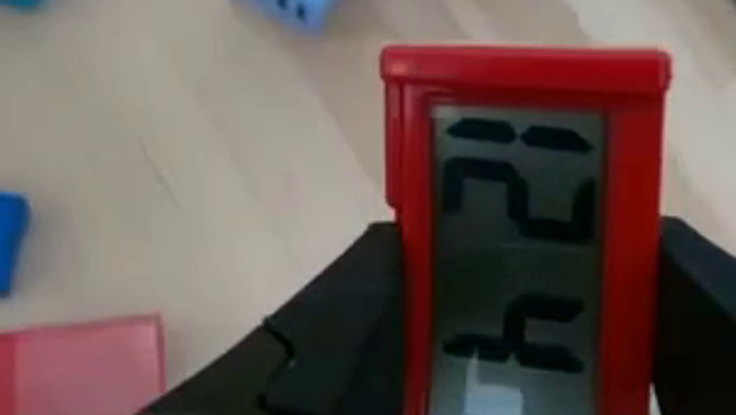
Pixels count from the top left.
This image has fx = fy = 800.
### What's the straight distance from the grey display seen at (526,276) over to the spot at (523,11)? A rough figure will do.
I'd say 32 centimetres.

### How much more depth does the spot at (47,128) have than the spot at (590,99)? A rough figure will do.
Depth difference is 24 centimetres.

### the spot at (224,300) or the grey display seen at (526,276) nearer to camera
The grey display seen at (526,276) is nearer.

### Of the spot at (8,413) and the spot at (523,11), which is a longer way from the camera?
It's the spot at (523,11).

